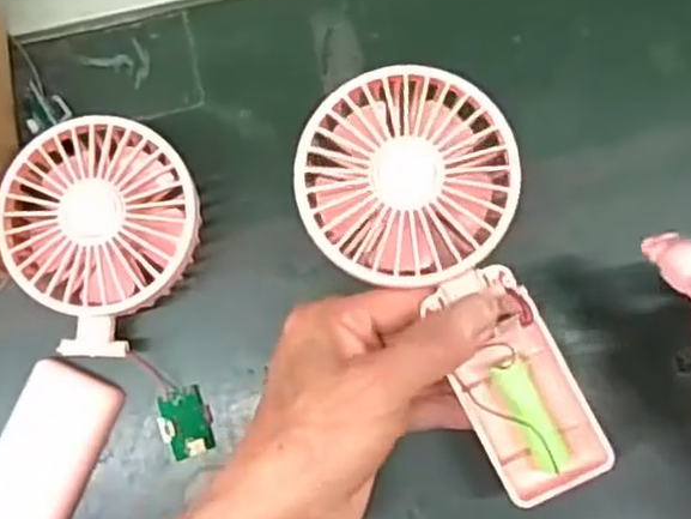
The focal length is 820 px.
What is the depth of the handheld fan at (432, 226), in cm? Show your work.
Edges: (385, 67), (524, 510)
Actual span ~ 19.2 cm
Span in the image = sqrt((524 - 385)**2 + (510 - 67)**2) = 464 px
Depth = focal length * actual span / span in the image = 820 * 19.2 / 464 = 33.9 cm
